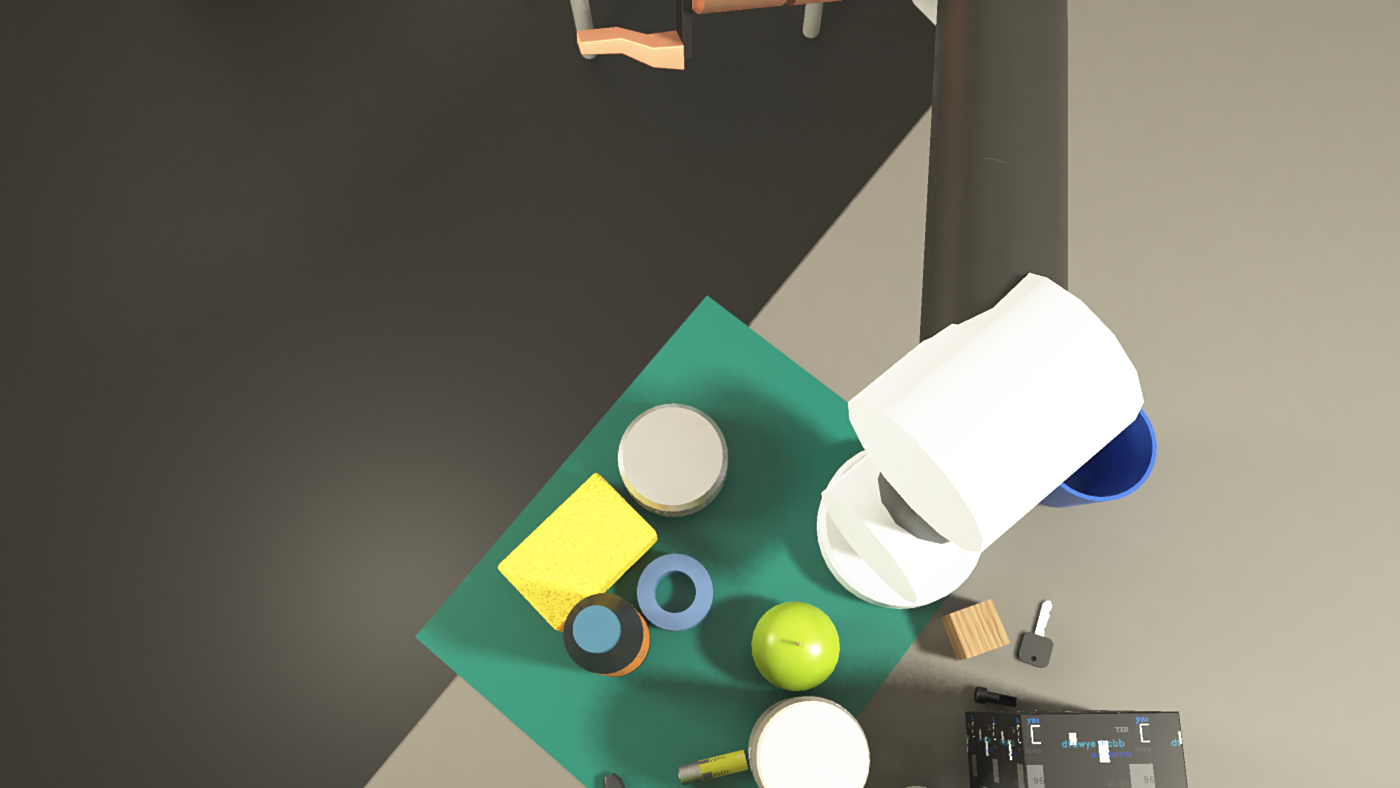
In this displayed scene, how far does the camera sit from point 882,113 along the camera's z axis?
1.919 m

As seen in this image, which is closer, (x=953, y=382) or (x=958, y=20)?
(x=953, y=382)

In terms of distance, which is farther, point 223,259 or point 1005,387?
point 223,259

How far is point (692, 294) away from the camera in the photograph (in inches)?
72.47

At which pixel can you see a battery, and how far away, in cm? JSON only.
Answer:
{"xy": [713, 767], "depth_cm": 84.2}

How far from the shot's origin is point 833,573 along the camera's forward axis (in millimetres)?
883

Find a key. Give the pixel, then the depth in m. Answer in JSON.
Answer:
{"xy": [1037, 642], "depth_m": 0.872}

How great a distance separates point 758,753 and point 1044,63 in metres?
0.457

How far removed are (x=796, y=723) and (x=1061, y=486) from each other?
0.812 ft

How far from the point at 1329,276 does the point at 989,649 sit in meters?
0.433

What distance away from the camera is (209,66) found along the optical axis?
6.438ft

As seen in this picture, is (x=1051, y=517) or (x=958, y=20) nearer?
(x=958, y=20)

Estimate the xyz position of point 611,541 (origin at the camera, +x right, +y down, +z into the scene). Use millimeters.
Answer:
(-67, 111, 863)

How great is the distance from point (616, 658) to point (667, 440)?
187 mm

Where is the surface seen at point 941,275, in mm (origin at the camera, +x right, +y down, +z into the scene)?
(120, -59, 570)

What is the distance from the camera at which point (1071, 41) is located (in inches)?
39.74

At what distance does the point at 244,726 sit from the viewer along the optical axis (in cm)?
167.8

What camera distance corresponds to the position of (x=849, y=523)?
760mm

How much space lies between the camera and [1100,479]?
883mm
